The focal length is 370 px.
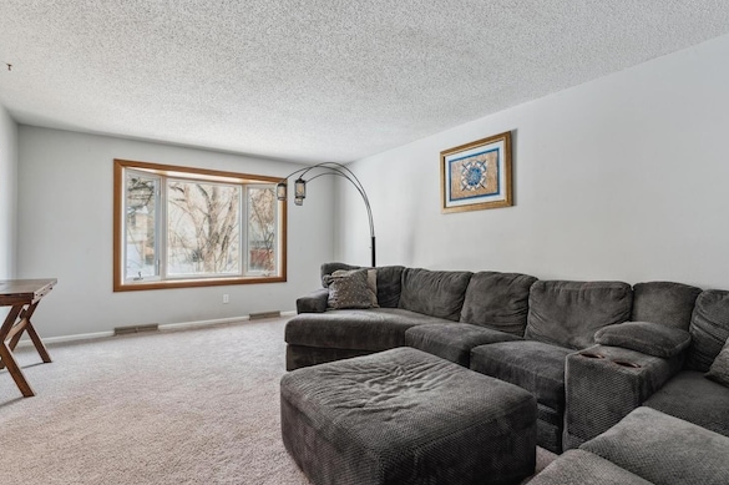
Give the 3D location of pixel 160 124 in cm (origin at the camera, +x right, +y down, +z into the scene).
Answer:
(-210, -122, 375)

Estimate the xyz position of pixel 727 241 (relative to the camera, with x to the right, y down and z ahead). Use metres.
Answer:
(2.09, -0.01, 2.12)

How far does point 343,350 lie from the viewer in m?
3.04

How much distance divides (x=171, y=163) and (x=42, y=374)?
259 centimetres

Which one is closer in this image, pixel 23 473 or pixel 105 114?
pixel 23 473

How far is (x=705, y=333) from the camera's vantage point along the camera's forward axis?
192 cm

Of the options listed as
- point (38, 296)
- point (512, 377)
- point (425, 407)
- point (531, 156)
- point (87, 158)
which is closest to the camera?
point (425, 407)

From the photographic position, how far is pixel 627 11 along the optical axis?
1.94 m

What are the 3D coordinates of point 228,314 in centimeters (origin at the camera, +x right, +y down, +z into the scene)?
(-185, 98, 501)

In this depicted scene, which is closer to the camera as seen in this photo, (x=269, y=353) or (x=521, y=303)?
(x=521, y=303)

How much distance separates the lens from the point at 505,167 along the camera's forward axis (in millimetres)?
3293

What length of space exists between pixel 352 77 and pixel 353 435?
2374mm

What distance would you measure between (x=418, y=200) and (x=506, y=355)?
2.40 meters

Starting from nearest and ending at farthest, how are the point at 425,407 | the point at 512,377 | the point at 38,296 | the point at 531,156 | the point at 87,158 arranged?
the point at 425,407
the point at 512,377
the point at 38,296
the point at 531,156
the point at 87,158

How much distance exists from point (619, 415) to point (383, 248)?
11.0 feet

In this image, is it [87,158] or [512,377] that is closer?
[512,377]

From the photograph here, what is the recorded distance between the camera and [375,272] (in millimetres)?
4036

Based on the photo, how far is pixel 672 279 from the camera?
2333 millimetres

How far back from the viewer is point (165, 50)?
2.33m

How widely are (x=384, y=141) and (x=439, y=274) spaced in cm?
177

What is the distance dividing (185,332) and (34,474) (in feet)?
9.04

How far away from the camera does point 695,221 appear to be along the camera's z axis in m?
2.23

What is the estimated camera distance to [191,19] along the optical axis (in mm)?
2013
